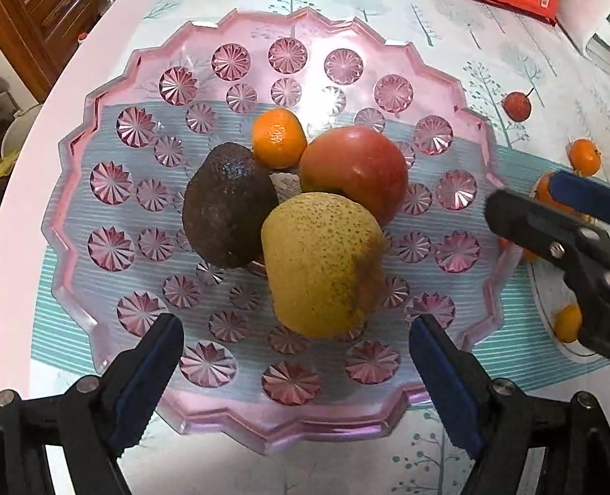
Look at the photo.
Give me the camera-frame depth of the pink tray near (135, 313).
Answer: Around 15.1 centimetres
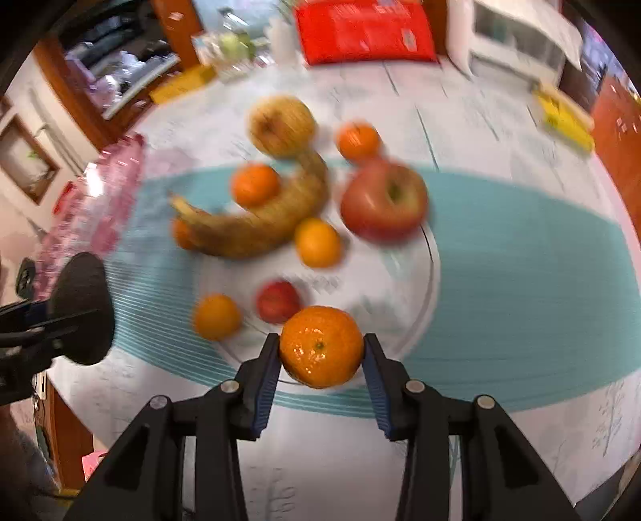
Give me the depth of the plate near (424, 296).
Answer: Around 16.7 centimetres
